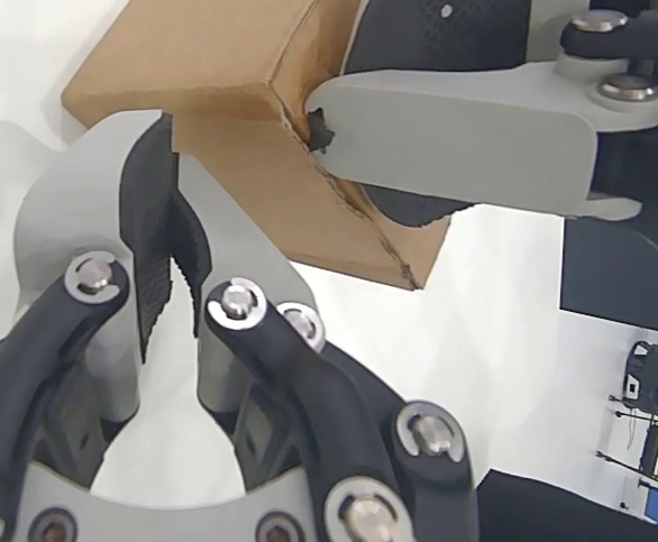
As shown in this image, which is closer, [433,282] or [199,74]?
[199,74]

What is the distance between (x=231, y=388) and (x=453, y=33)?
3.20 inches

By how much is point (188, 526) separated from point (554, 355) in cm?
61.8

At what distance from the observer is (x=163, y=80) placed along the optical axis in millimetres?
115

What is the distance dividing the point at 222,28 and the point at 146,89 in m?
0.023

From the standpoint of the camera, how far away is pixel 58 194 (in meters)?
0.080

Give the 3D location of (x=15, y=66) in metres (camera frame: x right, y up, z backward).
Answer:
(-0.083, 0.054, -0.125)

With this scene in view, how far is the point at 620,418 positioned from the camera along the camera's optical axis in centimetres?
558.6

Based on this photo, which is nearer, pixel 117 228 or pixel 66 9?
pixel 117 228

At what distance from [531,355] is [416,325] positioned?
245 mm

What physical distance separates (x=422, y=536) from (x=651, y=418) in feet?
20.399

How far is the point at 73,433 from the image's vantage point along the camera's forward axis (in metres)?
0.079

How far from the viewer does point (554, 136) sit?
3.66 inches

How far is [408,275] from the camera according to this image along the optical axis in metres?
0.155

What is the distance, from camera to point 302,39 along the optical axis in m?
0.103

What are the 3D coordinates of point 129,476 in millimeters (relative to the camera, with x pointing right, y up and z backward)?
(-69, -73, -192)

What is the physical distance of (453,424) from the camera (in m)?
0.092

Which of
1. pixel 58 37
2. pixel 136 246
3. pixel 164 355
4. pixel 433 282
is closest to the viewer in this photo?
pixel 136 246

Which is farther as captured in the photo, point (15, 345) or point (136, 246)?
point (136, 246)

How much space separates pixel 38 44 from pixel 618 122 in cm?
13.4

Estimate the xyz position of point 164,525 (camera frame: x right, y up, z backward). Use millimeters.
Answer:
(-19, -30, -66)

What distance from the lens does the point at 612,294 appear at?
1158 mm

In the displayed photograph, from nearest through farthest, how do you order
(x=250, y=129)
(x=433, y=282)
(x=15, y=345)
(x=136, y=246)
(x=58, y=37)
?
(x=15, y=345) < (x=136, y=246) < (x=250, y=129) < (x=58, y=37) < (x=433, y=282)
